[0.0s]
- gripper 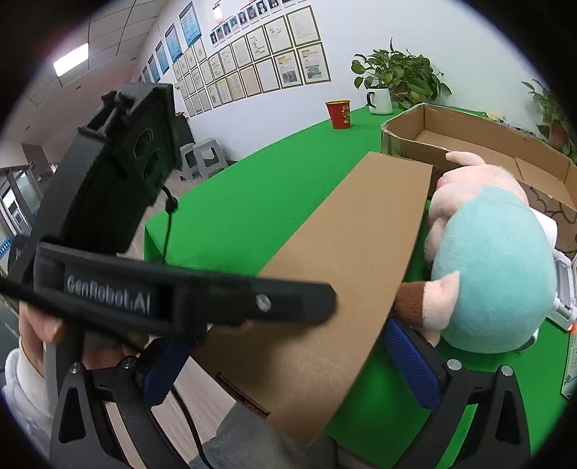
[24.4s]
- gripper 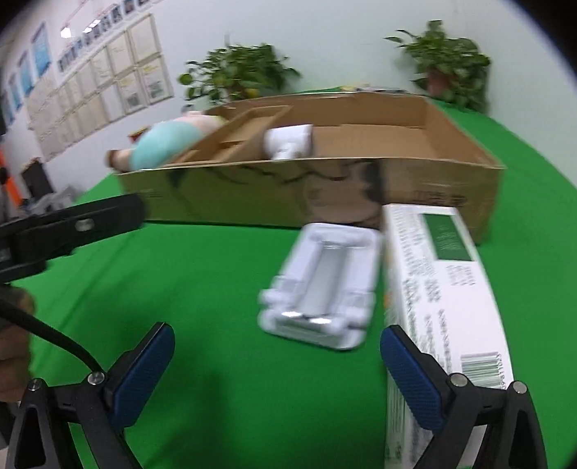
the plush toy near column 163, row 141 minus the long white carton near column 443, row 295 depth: 15.8 cm
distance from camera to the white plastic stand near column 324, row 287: 16.6 cm
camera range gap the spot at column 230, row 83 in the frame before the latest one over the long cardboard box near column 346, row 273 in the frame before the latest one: 165.4 cm
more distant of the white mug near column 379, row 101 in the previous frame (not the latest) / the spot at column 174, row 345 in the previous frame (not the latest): the white mug near column 379, row 101 in the previous frame (not the latest)
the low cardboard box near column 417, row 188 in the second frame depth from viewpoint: 18.2 cm
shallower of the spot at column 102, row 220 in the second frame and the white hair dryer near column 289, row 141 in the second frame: the spot at column 102, row 220 in the second frame
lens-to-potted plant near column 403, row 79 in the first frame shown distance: 70.7 cm
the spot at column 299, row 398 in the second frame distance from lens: 12.8 cm
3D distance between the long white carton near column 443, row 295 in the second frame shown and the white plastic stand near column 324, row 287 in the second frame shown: 7.8 cm
